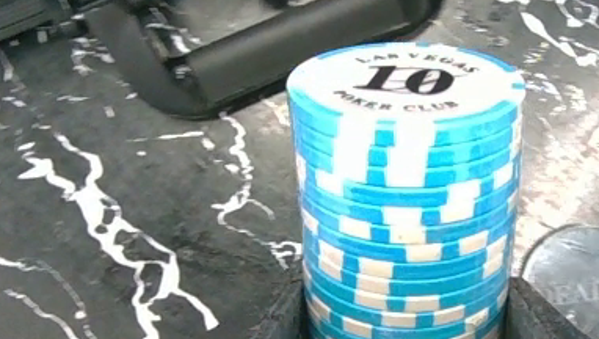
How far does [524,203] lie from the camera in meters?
0.287

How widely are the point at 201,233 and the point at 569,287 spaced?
6.40 inches

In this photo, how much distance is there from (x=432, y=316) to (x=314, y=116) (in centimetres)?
3.8

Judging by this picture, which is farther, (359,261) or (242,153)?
(242,153)

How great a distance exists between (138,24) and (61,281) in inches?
4.64

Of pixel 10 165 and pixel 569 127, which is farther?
pixel 10 165

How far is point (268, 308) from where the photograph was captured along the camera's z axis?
4.67 inches

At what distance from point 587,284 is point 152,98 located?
0.199 meters

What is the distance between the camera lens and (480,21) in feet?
0.947

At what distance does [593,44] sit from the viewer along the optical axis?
0.929ft

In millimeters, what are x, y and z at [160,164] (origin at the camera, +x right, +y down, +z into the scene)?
(-57, -2, 304)

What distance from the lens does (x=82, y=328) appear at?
0.309 metres

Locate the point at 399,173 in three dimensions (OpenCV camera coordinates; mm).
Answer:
(15, 1, 99)

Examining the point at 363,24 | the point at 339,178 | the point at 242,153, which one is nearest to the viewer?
the point at 339,178

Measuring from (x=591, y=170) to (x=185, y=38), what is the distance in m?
0.185

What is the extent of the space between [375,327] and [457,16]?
207 mm

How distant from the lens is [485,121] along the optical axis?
0.322 ft

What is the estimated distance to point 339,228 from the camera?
0.108m

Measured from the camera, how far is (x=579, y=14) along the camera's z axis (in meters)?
0.284

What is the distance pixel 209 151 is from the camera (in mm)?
302

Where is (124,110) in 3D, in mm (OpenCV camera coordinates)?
(-72, -24, 305)

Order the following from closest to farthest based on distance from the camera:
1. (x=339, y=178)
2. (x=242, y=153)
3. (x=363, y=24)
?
(x=339, y=178), (x=363, y=24), (x=242, y=153)

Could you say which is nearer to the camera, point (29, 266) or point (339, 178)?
point (339, 178)
